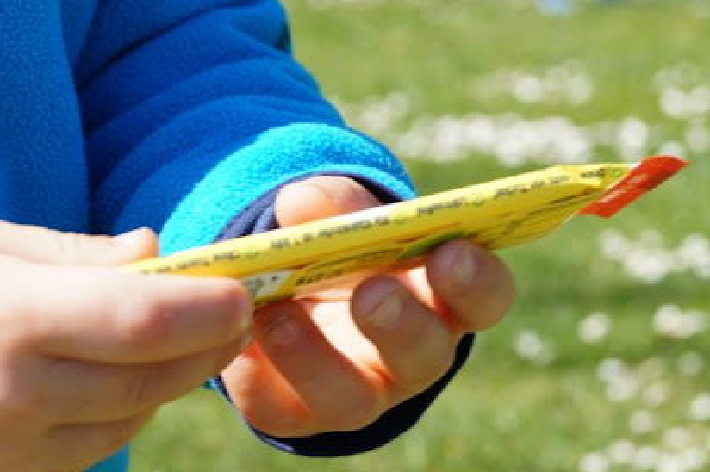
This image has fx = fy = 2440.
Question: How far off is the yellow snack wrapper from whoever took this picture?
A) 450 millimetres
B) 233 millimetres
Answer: A

